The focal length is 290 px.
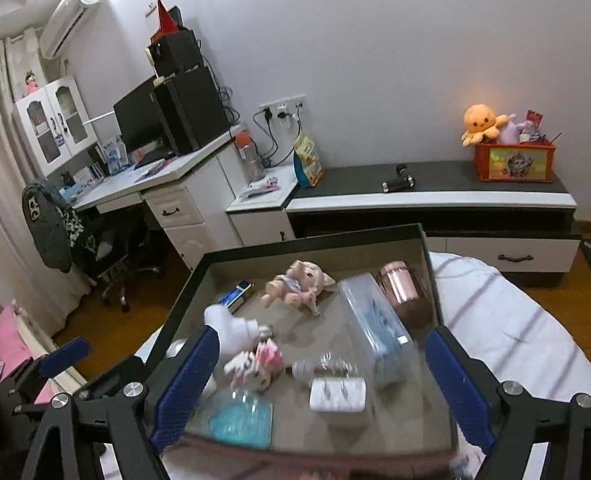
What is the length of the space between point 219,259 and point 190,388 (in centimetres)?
30.3

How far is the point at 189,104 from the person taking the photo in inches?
45.11

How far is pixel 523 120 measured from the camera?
0.880 meters

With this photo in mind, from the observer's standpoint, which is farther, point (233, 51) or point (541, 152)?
point (233, 51)

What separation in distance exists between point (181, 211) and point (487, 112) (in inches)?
51.00

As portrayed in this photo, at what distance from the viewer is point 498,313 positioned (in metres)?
0.228

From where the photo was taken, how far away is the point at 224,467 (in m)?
0.196

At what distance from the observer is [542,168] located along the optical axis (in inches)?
30.99

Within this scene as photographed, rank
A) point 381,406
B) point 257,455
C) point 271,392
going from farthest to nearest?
1. point 271,392
2. point 381,406
3. point 257,455

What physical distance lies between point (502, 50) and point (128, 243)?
2.248m

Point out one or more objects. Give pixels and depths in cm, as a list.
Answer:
- pink-and-white brick cat (256, 363): 23.9 cm
- pig doll (300, 285): 31.5 cm
- dark open box (312, 243): 33.6 cm

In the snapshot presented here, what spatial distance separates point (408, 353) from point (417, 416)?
2.20 inches

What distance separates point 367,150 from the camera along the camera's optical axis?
1.283 metres

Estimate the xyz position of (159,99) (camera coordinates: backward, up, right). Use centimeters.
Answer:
(-109.2, 62.8, -61.8)

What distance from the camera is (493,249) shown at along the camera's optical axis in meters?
0.911

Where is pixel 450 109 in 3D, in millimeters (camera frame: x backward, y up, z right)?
(-1012, 562, 638)

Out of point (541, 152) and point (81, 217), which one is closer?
point (541, 152)

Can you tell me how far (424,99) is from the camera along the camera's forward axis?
3.400 feet
